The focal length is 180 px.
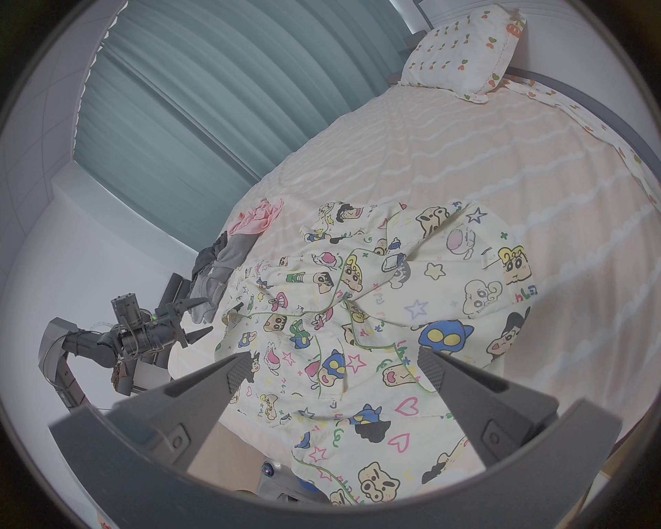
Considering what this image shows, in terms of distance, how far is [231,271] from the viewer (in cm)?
63.3

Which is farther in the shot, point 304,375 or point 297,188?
point 297,188

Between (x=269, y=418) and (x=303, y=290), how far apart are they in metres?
0.213

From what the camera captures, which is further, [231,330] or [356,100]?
[356,100]

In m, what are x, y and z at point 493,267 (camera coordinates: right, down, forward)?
(0.167, 0.003, 0.142)

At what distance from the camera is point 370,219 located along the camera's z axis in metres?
0.264

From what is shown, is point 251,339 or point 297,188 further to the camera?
point 297,188

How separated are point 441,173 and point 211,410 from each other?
0.379m

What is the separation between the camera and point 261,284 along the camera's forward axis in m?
0.386

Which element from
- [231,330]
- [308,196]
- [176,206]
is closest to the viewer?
[231,330]

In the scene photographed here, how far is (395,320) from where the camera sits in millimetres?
196

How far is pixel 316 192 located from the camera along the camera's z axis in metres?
0.494

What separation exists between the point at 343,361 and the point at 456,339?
0.134 metres

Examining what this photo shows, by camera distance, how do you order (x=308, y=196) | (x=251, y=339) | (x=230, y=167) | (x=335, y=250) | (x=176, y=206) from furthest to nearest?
(x=176, y=206), (x=230, y=167), (x=308, y=196), (x=251, y=339), (x=335, y=250)

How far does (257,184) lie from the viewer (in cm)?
132.3

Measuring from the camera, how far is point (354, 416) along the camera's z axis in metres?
0.152

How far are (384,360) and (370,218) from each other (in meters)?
0.195

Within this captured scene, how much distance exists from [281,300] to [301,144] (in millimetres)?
1391

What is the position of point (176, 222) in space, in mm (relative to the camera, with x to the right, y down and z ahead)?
(-1976, -539, 1808)

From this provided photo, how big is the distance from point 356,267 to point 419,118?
48.0 centimetres

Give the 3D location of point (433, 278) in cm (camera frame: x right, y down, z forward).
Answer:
(11.6, 1.6, 18.3)

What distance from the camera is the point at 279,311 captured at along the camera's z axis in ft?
1.035

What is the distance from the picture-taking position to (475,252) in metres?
0.162
